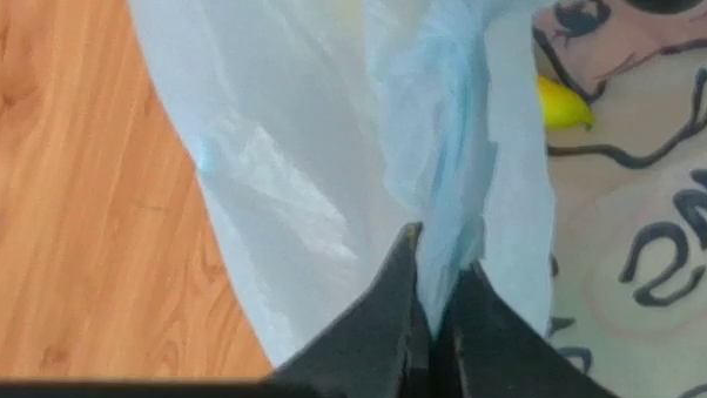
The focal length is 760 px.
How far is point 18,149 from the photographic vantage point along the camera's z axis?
48.8 centimetres

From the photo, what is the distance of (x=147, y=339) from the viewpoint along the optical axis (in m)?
0.453

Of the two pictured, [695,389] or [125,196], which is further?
[125,196]

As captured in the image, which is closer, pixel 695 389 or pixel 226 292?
pixel 695 389

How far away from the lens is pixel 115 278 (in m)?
0.459

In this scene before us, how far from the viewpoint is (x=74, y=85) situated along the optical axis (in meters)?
0.456

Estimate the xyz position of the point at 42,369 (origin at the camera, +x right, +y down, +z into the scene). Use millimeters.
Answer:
(-190, 104, 502)

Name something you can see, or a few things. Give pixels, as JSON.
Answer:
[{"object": "banana", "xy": [561, 106]}]

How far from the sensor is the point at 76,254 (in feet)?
1.552

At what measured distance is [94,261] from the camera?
0.467 m

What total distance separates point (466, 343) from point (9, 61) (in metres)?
0.461

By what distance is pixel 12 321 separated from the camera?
511mm

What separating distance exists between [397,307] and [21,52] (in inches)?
17.20

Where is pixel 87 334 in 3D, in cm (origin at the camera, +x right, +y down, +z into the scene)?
(-15.6, 7.9, 47.7)

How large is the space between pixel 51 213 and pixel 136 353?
101 mm

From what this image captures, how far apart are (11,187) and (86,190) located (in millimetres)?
66

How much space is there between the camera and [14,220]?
0.498m
